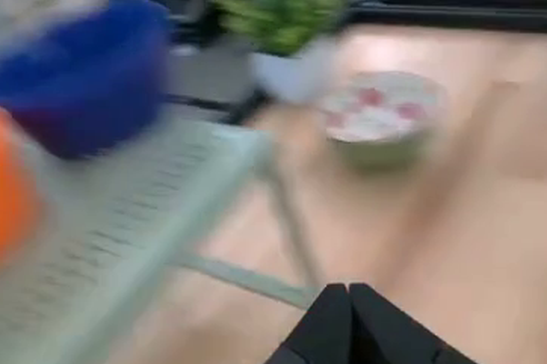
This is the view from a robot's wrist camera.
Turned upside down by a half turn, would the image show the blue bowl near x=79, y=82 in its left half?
no
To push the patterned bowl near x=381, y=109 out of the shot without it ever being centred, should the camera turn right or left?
left
